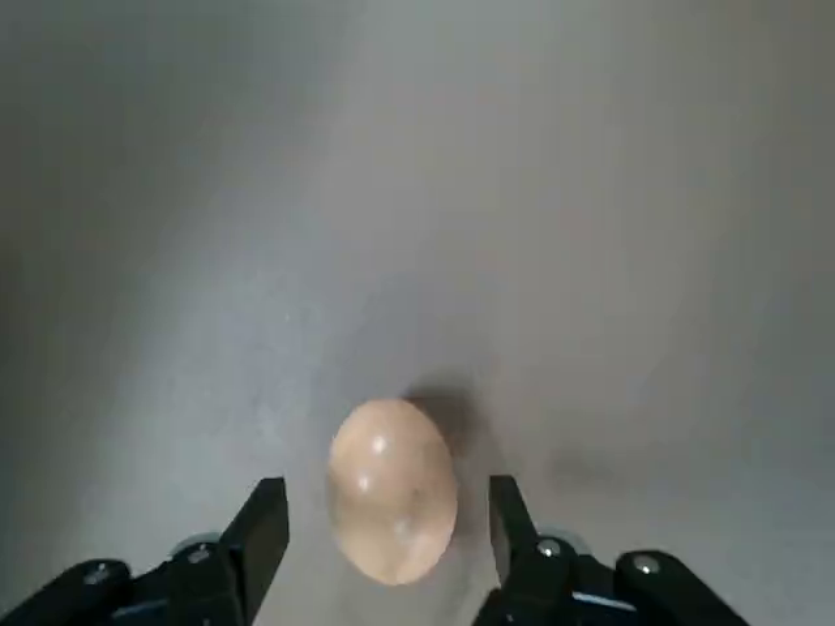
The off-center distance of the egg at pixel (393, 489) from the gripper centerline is 1 mm right.
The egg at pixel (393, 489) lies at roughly 146 mm from the camera.
